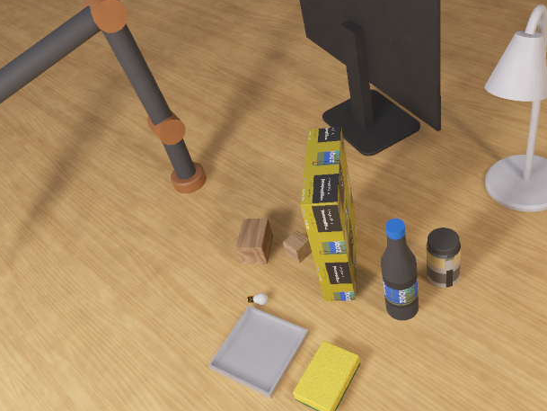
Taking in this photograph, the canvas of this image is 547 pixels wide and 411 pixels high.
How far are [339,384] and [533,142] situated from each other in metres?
0.600

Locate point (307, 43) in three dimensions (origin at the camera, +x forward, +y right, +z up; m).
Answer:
(1.795, 0.105, 0.499)

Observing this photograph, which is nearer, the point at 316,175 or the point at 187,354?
the point at 316,175

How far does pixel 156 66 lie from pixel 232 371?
1160 millimetres

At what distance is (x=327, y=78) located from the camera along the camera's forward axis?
5.394 feet

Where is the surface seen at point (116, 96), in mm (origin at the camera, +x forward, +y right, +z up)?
(1811, -489, 338)

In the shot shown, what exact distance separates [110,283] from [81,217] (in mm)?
256

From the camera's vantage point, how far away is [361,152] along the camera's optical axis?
1.392 meters

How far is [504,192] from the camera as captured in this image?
1204 millimetres

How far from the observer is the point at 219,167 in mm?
1474

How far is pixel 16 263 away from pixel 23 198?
235 millimetres

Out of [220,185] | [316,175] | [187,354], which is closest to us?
[316,175]

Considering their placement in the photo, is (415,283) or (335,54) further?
(335,54)

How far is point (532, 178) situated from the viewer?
1213mm

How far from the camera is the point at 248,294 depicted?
118.1cm

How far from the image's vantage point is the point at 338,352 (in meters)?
1.021

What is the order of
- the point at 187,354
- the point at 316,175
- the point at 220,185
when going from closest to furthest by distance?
the point at 316,175 < the point at 187,354 < the point at 220,185

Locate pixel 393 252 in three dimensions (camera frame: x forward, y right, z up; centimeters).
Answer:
(95.1, 19.7, -7.6)

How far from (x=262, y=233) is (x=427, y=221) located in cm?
34.6

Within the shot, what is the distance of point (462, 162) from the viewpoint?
1.312 metres

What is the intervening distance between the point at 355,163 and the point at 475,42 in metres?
0.561

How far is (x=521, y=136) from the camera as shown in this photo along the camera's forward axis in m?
1.330
